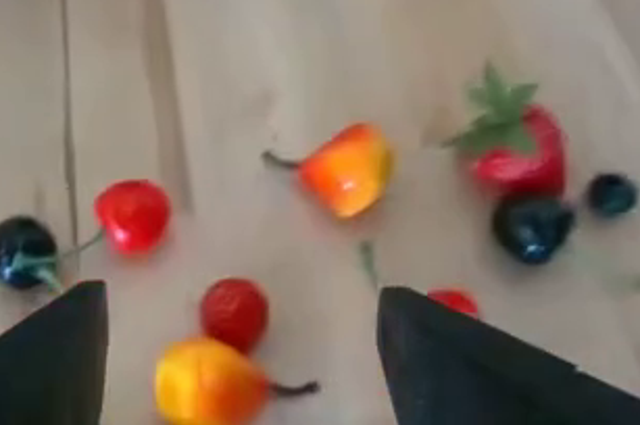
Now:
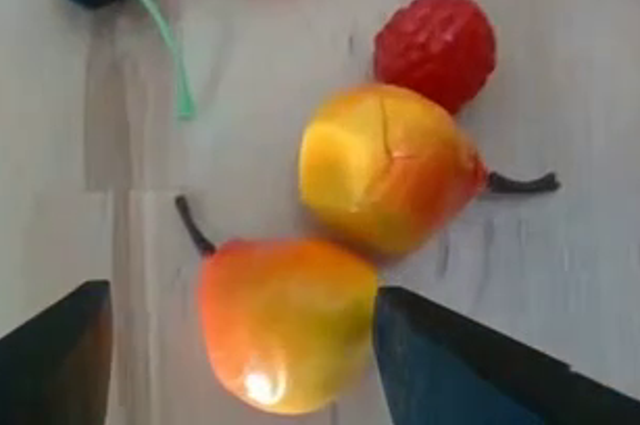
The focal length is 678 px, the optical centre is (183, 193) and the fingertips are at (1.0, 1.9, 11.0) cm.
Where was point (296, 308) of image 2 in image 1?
out of view
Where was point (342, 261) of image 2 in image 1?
out of view
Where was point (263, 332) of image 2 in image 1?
out of view
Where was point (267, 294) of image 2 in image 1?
out of view
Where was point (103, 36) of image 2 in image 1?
[28, 307]
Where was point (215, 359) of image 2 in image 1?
out of view
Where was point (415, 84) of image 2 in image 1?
[219, 334]
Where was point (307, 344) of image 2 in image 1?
out of view
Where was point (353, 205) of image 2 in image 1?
[186, 414]
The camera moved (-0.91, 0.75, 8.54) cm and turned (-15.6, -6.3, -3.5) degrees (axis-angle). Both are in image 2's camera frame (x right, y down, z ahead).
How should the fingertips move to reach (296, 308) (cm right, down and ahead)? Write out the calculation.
Same point in image 1: out of view, so can't triangulate
Estimated depth: about 11.2 cm
Right of the camera = (x - centre x) * depth / focal length = (296 - 183) * 11.2 / 678 = 1.9 cm
Down from the camera = (y - centre y) * depth / focal length = (308 - 193) * 11.2 / 678 = 1.9 cm
From the fingertips = (right, down, depth) - fingertips = (1.9, 1.9, 11.2) - (1.0, 1.9, 11.0) = (0.9, 0.0, 0.2) cm
Between the fingers? yes
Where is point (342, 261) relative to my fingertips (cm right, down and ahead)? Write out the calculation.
Same point in image 1: out of view, so can't triangulate
Estimated depth: about 11.7 cm
Right of the camera = (x - centre x) * depth / focal length = (342 - 183) * 11.7 / 678 = 2.7 cm
Down from the camera = (y - centre y) * depth / focal length = (261 - 193) * 11.7 / 678 = 1.2 cm
From the fingertips = (right, down, depth) - fingertips = (2.7, 1.2, 11.7) - (1.0, 1.9, 11.0) = (1.7, -0.7, 0.7) cm
Between the fingers? maybe
